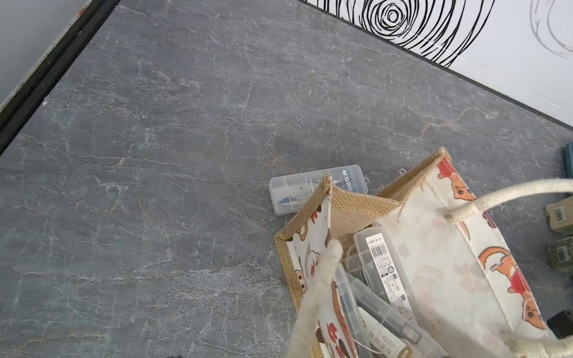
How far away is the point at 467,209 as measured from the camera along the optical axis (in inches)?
9.40

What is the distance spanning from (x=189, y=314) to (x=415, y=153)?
365mm

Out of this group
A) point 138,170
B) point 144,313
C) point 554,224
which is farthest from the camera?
point 554,224

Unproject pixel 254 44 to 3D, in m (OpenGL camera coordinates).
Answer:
(-0.045, 0.184, -0.453)

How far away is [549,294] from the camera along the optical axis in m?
0.38

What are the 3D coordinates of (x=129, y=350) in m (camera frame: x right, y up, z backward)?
(-0.142, -0.148, -0.271)

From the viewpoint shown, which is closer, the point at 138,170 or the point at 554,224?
the point at 138,170

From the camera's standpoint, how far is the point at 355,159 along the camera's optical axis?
1.342ft

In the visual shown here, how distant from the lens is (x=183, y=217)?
1.080 ft

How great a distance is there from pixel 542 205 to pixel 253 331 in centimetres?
49.2

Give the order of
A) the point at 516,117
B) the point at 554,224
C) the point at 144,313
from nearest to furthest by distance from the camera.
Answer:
the point at 144,313
the point at 554,224
the point at 516,117

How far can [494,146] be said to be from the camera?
1.571ft

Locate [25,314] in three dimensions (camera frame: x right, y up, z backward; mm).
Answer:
(-227, -112, -268)

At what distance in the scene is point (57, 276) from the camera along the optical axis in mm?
285

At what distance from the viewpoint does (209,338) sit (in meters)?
0.29

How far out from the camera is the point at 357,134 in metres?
0.43

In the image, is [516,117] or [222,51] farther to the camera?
[516,117]

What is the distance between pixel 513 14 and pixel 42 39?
27.27 inches

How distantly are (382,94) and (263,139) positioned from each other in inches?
8.47

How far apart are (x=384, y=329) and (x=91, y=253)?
0.29 m

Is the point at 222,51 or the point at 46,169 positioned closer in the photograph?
the point at 46,169

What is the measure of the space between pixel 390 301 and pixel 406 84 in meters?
0.35

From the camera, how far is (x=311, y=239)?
0.823ft
